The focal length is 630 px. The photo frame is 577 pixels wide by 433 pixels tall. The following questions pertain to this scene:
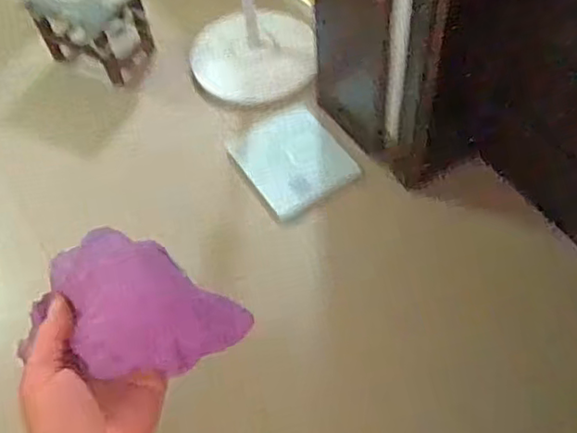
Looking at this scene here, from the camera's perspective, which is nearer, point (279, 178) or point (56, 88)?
point (279, 178)

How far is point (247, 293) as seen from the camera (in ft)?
5.536

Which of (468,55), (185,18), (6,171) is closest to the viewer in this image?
(468,55)

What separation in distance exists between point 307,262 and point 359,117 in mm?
409

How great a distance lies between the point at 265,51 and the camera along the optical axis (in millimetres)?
1867

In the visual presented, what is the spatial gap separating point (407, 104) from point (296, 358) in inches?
26.05

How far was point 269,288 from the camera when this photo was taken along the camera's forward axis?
1.652 meters

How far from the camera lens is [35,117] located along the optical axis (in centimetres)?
212.9

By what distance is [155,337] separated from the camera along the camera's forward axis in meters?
0.420

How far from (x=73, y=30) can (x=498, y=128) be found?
1.325 metres

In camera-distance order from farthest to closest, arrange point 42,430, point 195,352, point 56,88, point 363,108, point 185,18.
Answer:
1. point 185,18
2. point 56,88
3. point 363,108
4. point 195,352
5. point 42,430

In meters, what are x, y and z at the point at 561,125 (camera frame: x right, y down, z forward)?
(0.473, -0.159, 1.078)

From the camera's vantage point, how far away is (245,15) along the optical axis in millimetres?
1807

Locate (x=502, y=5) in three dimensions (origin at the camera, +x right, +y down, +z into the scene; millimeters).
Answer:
(363, -359, 1038)

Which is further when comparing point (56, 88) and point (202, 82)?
point (56, 88)

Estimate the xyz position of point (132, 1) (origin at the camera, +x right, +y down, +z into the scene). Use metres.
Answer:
(-0.475, -0.657, 1.875)

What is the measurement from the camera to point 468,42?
1153 millimetres

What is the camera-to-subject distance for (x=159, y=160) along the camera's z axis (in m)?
1.796

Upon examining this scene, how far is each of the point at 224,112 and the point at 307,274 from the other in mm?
576

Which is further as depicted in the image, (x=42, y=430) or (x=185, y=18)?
(x=185, y=18)

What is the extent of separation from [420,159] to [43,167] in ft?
3.455

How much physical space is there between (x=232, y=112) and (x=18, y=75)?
0.899 metres

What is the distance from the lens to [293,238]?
1.612 metres
